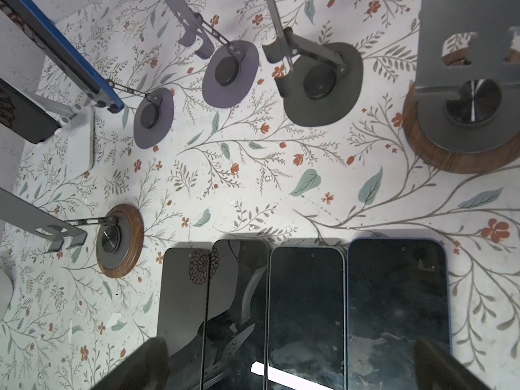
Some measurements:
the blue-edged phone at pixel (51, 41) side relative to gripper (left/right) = Left
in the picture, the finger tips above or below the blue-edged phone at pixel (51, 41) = Below
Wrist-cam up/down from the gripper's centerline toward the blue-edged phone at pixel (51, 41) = Up
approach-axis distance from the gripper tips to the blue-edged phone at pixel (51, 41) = 22.6 centimetres
